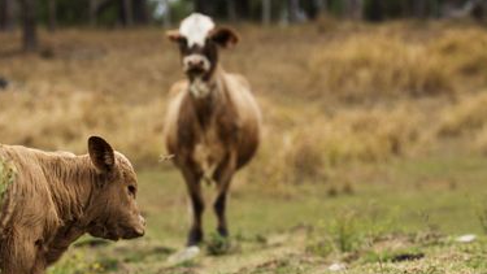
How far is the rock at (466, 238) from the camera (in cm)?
1150.4
